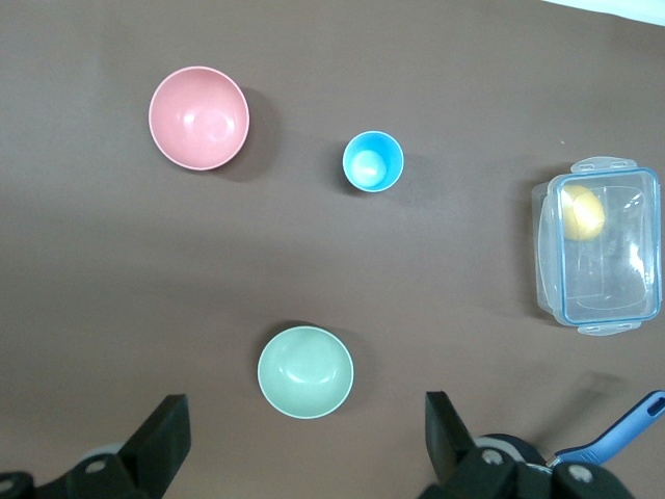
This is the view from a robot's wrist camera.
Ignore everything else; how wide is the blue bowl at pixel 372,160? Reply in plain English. I'd say 0.081m.
